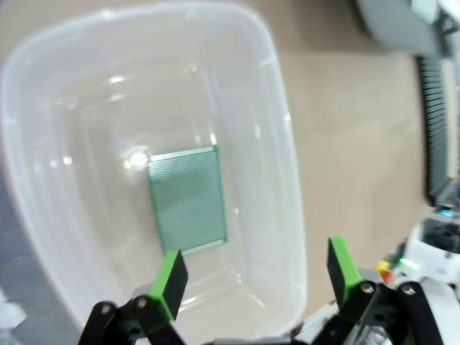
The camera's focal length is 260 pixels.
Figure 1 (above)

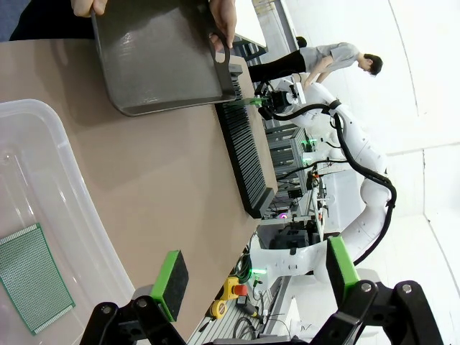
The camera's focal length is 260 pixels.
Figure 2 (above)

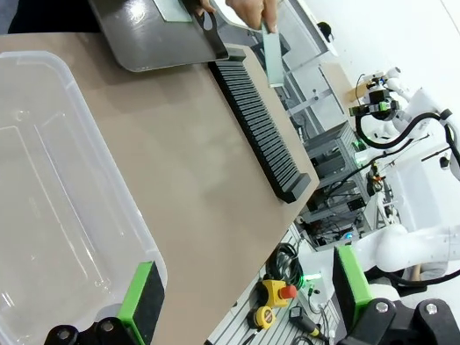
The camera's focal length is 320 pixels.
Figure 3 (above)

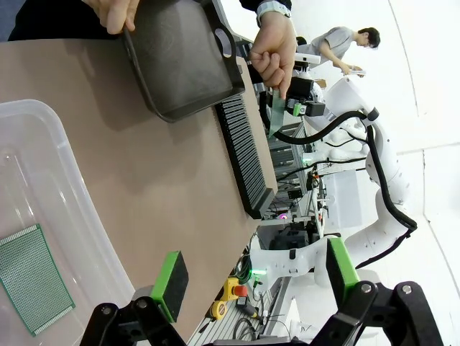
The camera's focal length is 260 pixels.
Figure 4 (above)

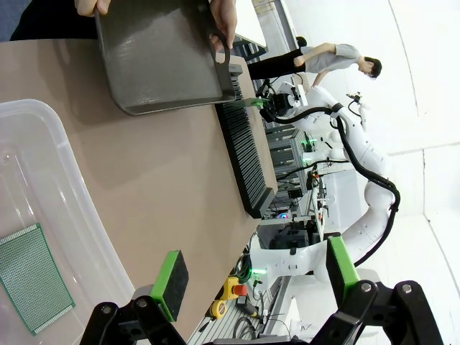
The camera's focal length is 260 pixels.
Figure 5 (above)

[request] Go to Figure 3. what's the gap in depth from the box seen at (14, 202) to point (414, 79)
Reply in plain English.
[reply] Point (414, 79) is farther by 3.262 metres.
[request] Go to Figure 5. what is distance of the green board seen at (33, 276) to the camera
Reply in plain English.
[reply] Maybe 0.231 metres.
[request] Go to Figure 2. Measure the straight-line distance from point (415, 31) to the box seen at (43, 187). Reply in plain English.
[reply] Around 4.675 metres.
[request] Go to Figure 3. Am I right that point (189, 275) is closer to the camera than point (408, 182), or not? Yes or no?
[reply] yes
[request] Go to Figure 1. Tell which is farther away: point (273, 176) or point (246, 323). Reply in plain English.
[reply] The farther one is point (246, 323).
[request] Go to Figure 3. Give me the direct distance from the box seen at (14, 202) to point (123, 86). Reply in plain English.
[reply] ~0.317 metres
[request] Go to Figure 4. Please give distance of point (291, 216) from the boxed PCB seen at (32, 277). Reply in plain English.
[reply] ~3.033 metres
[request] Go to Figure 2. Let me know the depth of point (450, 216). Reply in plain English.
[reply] About 3.345 metres from the camera.
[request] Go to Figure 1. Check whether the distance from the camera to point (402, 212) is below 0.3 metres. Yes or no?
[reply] no
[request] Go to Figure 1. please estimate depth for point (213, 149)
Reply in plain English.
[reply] I'd say 0.296 metres.
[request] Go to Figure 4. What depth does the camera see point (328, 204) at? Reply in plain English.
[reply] 2.750 metres from the camera.
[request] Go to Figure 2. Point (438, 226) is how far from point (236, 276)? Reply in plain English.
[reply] That's roughly 4.215 metres.
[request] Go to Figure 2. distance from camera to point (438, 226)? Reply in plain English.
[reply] Somewhere near 3.289 metres.
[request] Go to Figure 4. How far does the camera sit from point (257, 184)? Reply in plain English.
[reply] I'd say 0.873 metres.
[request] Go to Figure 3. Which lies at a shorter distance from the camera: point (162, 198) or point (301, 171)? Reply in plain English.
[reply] Pretty sure it's point (162, 198).
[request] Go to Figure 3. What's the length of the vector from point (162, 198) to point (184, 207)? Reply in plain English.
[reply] The distance is about 0.054 metres.
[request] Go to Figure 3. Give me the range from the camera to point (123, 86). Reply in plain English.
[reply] It's 0.564 metres away.
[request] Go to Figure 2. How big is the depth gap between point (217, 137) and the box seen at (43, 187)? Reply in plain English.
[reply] 0.470 metres.
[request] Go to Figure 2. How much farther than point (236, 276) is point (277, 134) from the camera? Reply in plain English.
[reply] Roughly 2.108 metres.
